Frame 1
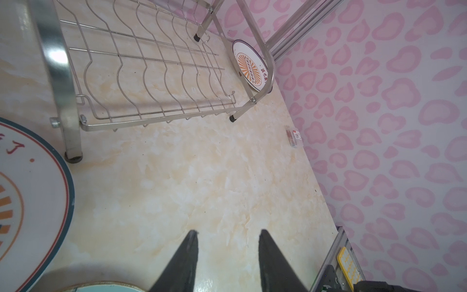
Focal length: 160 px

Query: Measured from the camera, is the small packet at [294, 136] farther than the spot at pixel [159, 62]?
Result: yes
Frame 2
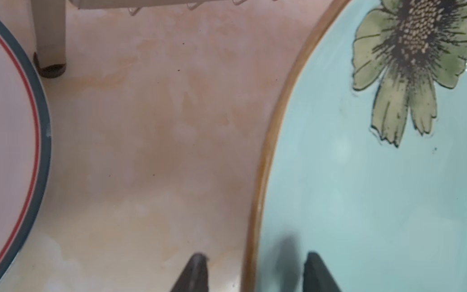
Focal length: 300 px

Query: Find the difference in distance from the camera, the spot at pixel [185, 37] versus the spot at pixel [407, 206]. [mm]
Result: 73 millimeters
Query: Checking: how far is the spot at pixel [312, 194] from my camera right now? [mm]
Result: 108 millimeters
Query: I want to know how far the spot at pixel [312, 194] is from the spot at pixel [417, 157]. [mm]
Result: 78 millimeters
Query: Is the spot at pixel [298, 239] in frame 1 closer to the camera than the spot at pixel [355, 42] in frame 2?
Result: no
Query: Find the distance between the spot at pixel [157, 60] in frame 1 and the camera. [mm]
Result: 328 millimeters
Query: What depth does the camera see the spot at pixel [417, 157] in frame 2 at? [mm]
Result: 150 millimeters
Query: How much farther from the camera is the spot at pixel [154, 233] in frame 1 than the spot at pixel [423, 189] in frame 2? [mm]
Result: 68 millimeters
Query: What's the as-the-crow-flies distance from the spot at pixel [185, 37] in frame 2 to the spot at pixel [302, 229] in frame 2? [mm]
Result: 167 millimeters
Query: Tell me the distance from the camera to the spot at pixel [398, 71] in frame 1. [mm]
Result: 503 millimeters
